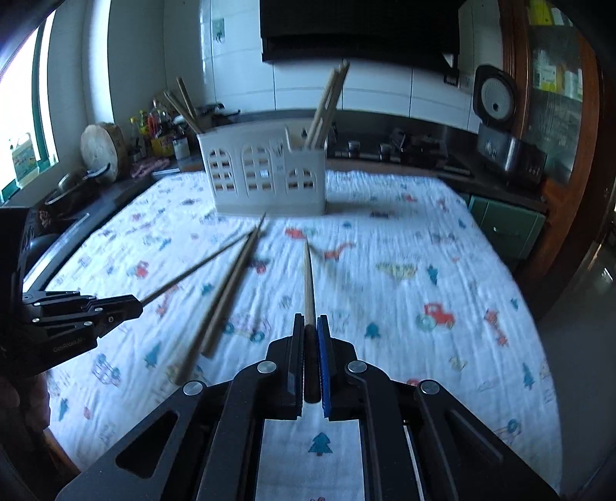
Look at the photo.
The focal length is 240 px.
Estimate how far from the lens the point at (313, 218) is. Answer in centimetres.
35.9 cm
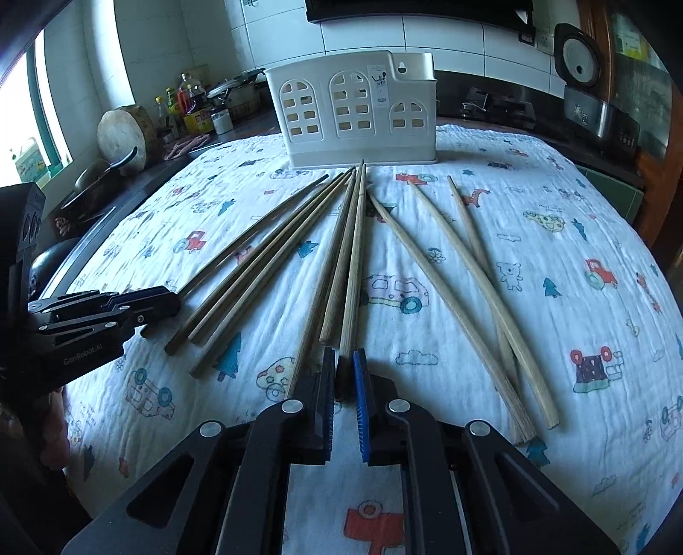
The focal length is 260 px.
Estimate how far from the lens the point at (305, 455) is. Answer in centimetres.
6.2 cm
